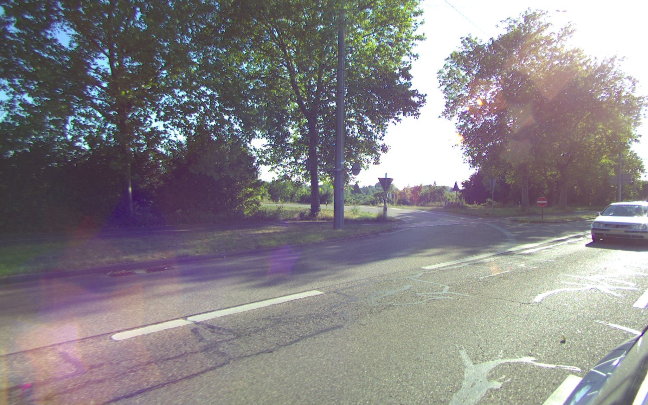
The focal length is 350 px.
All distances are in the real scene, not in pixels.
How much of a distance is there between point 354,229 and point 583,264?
9.14m

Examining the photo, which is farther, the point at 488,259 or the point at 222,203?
the point at 222,203

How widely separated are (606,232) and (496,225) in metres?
6.52

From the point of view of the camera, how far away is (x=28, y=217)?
42.6 feet

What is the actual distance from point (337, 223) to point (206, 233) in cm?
619

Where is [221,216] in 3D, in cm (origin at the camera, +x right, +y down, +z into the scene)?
(-554, 72, 1891)

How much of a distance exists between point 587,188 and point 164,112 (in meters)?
74.8

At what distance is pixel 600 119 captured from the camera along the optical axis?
33.6 meters

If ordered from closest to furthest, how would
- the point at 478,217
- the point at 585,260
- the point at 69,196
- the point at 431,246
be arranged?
the point at 585,260, the point at 431,246, the point at 69,196, the point at 478,217

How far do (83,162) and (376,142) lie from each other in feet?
53.2

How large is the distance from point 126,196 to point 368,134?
1247cm

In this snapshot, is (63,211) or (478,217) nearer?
(63,211)

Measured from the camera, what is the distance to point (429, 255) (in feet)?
29.8

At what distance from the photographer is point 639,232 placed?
11.7 m

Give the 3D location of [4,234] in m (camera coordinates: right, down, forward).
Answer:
(-10.85, 1.05, 11.81)

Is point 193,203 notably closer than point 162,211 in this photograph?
No

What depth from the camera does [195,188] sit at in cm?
2175

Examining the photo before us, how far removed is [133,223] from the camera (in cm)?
1536

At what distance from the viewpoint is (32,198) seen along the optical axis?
12986 millimetres

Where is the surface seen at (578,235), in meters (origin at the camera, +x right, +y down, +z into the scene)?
(10.34, 1.26, 14.27)

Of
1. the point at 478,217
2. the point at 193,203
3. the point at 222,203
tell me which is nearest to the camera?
the point at 193,203

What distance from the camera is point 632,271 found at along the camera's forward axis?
7191mm

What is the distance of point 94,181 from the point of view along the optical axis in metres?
14.6
